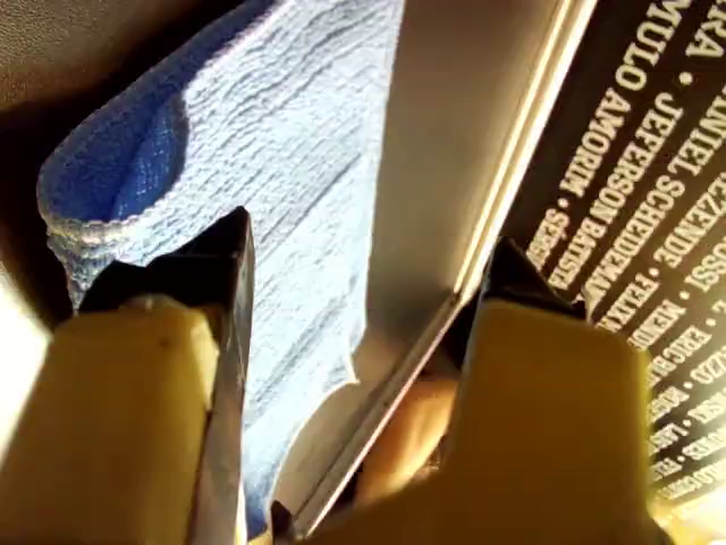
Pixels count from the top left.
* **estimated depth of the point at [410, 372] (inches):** 30
